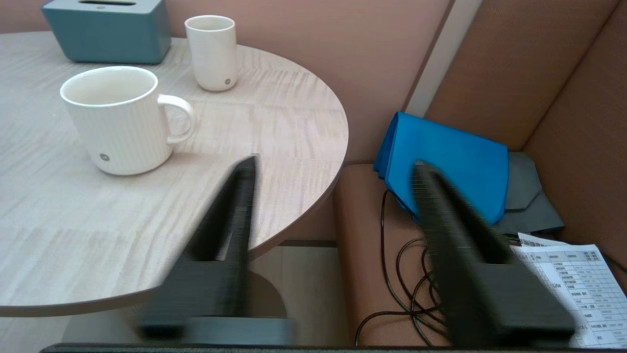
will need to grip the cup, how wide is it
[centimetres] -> About 9.8 cm
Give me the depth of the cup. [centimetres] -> About 31.0 cm
